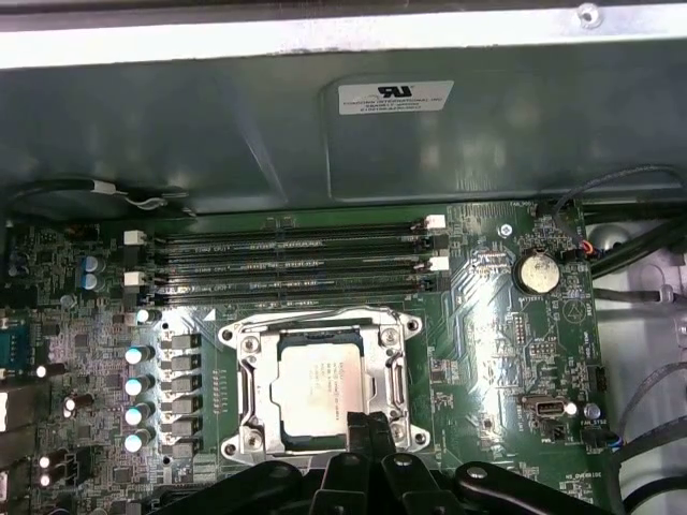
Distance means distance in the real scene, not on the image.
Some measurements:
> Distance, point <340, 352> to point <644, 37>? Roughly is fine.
approx. 0.16 meters
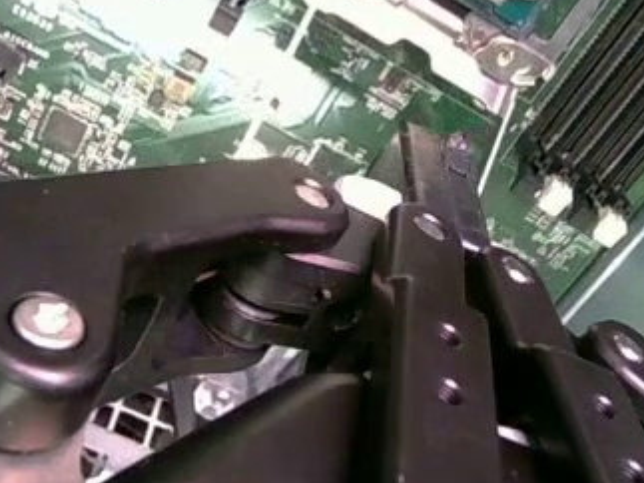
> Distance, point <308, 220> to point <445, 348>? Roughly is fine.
approx. 0.03 meters
